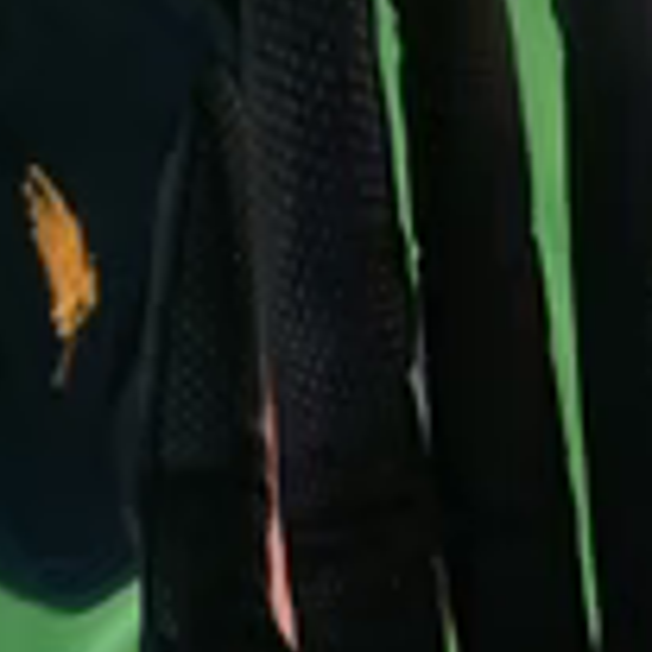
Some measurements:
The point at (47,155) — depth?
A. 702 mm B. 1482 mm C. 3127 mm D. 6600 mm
A.
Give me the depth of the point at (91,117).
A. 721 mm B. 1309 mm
A.
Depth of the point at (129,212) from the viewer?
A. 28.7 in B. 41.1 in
A.
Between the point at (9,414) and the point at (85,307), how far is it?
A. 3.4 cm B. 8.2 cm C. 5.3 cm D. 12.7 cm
B.
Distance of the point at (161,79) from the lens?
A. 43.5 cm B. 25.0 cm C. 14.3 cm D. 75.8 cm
D.
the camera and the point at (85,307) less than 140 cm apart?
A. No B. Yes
B.
